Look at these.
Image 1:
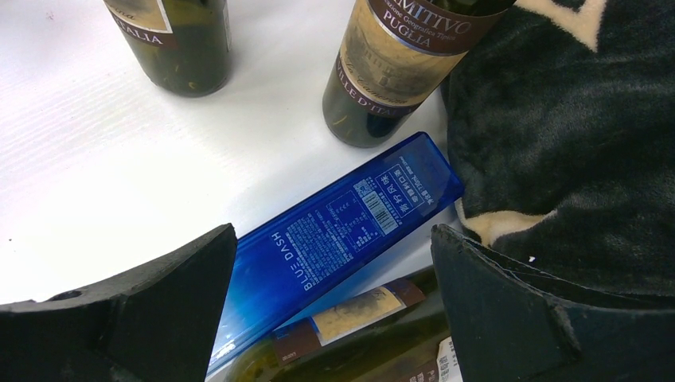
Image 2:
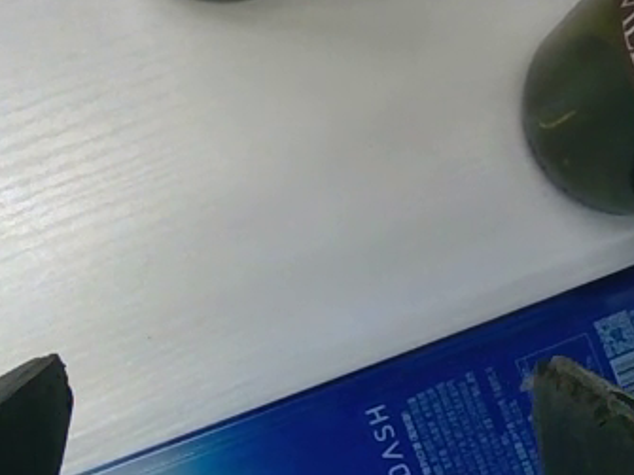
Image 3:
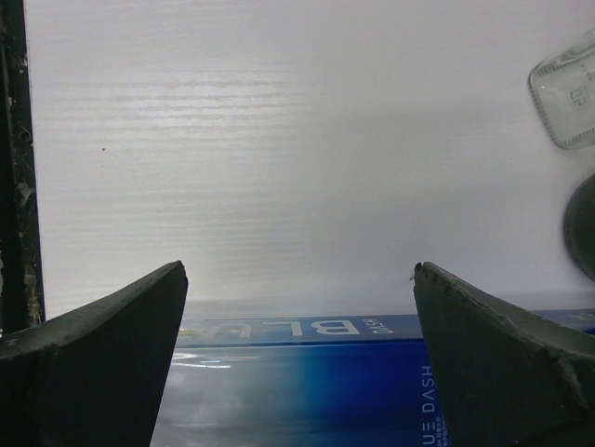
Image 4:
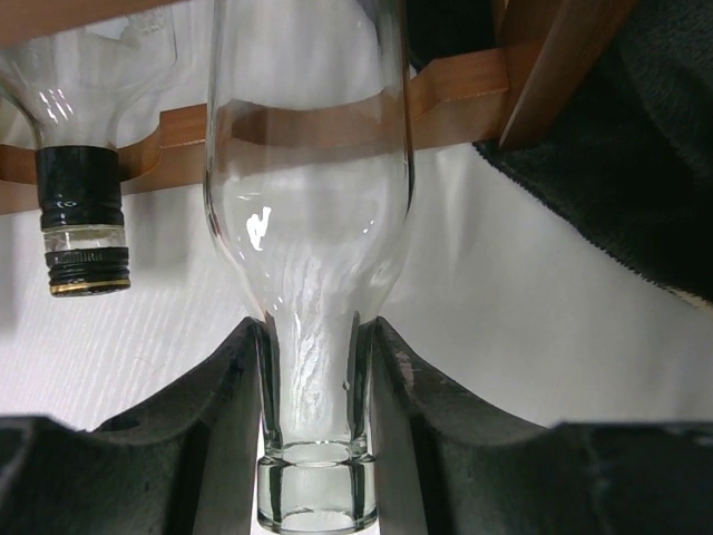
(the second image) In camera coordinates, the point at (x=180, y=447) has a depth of 20 cm.
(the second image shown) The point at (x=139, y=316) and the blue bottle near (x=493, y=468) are 12 cm apart.
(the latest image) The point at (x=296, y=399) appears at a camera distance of 12 cm.
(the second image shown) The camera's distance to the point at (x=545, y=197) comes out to 28 cm.
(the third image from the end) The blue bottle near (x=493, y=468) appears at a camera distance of 20 cm.
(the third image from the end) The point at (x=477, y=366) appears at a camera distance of 21 cm.
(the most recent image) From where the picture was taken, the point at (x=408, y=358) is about 11 cm away.
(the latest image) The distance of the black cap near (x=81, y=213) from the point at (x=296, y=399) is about 11 cm.
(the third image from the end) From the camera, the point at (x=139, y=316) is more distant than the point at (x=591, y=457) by 14 cm.
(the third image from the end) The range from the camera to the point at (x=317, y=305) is 26 cm.
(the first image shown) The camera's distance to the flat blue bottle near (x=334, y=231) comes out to 23 cm.
